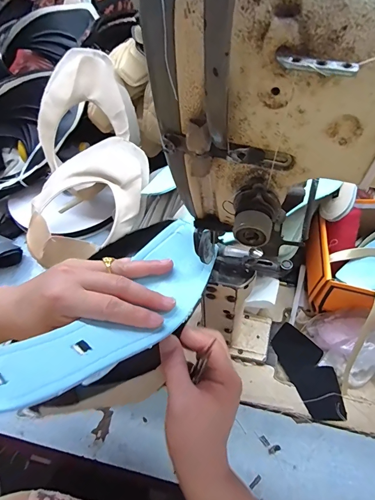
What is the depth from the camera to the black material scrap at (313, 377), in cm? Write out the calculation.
Edges: (283, 323), (342, 420)
Real size across the view ≈ 15.3 cm
Size in the image = sqrt((342 - 283)^2 + (420 - 323)^2) = 114 px
Focal length ≈ 330 px
Depth = focal length * real size / size in the image = 330 * 15.3 / 114 = 44.3 cm
